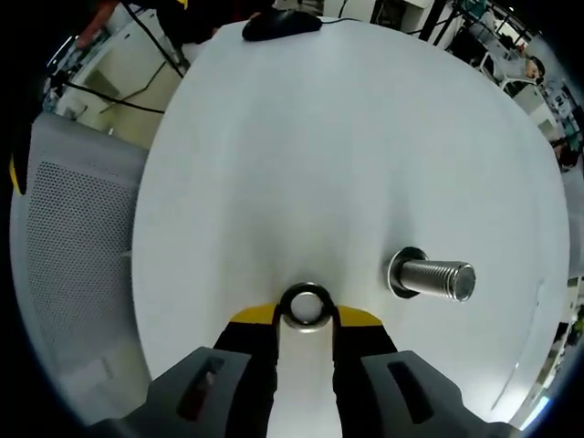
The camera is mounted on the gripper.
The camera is 128 millimeters above the table.
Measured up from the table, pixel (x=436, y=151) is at 0 millimeters.
